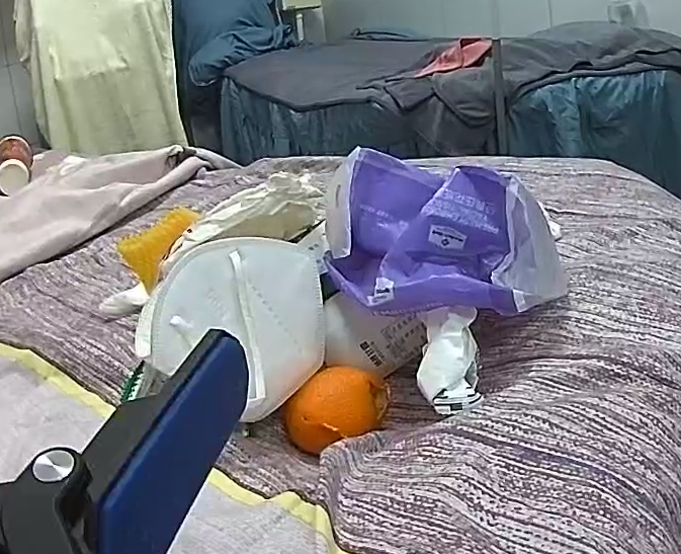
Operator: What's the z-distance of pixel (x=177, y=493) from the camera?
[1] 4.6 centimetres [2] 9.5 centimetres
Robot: 2
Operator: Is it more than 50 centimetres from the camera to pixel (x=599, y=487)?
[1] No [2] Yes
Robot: 1
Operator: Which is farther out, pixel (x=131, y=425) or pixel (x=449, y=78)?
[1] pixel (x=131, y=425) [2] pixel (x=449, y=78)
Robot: 2
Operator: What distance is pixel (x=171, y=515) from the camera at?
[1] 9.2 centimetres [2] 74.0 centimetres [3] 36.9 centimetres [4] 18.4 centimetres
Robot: 1
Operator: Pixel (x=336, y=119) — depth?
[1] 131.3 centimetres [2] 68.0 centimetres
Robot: 1
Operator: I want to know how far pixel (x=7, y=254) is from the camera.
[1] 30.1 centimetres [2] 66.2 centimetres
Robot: 2
